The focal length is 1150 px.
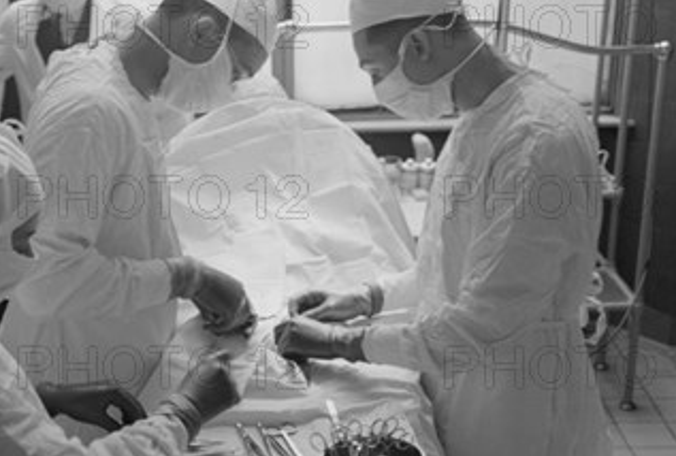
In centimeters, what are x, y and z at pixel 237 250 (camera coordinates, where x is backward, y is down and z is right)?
(-304, 6, -27)

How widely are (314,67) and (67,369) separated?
115 inches

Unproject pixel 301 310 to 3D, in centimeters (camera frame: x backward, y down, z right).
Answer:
(-253, 18, -8)

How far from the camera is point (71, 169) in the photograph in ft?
6.86

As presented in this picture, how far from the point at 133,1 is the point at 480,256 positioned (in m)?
2.19

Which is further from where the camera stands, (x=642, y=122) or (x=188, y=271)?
(x=642, y=122)

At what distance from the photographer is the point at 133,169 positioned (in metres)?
2.23

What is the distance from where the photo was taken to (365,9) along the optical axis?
2194 mm

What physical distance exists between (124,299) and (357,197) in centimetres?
120

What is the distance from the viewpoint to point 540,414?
225cm

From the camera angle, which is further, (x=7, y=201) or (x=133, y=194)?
(x=133, y=194)

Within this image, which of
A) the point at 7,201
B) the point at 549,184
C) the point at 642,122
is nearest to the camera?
the point at 7,201

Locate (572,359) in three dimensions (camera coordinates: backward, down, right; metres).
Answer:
(-2.29, 0.26, 0.45)

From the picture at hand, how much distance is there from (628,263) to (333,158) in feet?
6.37

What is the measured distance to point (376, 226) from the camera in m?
3.20

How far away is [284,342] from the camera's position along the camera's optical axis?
2269mm

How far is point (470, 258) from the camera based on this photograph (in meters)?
2.17

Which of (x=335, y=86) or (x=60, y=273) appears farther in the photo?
(x=335, y=86)

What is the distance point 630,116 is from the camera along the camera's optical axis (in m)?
4.72

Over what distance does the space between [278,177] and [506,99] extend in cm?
132

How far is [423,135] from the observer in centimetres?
459

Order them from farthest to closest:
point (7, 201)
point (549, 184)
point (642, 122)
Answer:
point (642, 122)
point (549, 184)
point (7, 201)

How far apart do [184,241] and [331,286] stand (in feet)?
1.68
